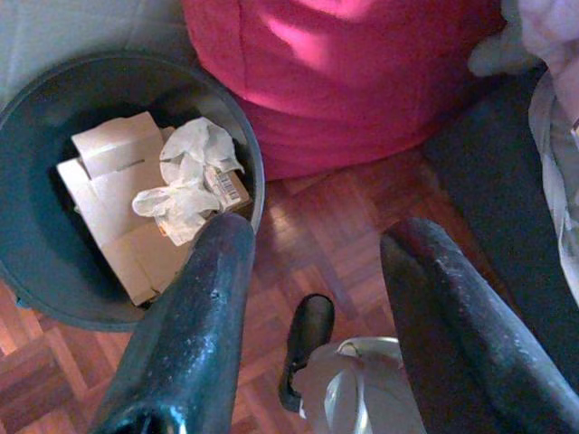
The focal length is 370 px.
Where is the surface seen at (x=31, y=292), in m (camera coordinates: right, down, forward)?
(-0.274, 0.081, 0.377)

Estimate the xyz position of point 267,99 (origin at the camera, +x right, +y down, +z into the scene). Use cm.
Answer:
(-2.5, -12.1, 37.8)

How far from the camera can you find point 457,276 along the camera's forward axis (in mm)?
69

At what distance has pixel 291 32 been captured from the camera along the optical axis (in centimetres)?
28.6

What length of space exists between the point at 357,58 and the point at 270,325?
1.511ft

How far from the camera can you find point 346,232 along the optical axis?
65.5 centimetres

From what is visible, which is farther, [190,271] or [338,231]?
[338,231]

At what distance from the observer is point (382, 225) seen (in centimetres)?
65.8

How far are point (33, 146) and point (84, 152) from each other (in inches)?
2.09

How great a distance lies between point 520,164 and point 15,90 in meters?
0.572

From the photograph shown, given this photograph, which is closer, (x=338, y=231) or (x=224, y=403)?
(x=224, y=403)

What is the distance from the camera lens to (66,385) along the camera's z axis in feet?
2.004

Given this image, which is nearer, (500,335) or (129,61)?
(500,335)

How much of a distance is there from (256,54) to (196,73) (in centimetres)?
11.0

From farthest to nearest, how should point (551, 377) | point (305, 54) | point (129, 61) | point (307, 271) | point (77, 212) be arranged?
point (307, 271), point (77, 212), point (129, 61), point (305, 54), point (551, 377)

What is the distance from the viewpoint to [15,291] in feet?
1.210

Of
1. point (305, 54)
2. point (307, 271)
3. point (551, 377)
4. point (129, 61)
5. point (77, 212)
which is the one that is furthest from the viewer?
point (307, 271)

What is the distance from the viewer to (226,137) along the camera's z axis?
460mm

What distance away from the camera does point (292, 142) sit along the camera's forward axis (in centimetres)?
48.4

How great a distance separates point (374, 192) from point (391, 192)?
0.105ft

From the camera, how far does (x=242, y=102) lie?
38.9 cm

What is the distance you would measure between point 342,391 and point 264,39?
0.295m

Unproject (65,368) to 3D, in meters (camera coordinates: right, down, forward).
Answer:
(-0.387, 0.263, 0.614)
